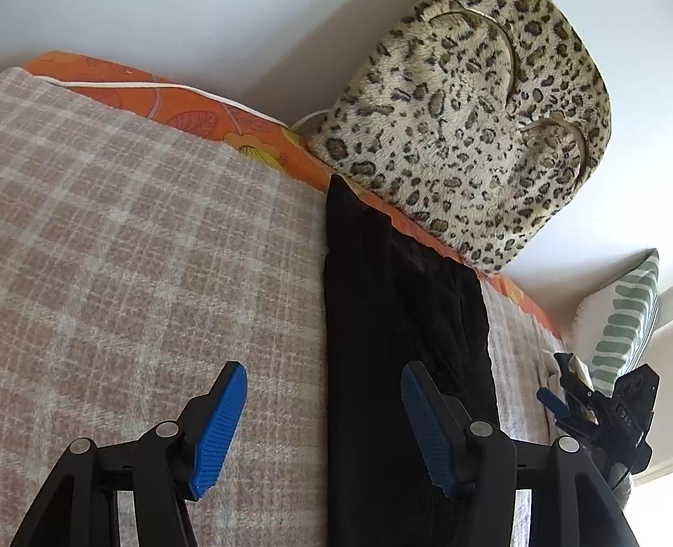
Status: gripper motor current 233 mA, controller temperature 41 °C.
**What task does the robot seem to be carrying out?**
It seems to be handling or folding a piece of dark cloth.

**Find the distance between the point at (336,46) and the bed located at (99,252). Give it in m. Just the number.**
0.339

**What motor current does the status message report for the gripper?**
233 mA

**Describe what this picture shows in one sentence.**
Gripper fingers with blue pads hover over a plaid cover with a black cloth lying on it, near a leopard-print cushion and a striped pillow, with another gripper at the right.

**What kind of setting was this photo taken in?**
A bed or similar padded furniture indoors

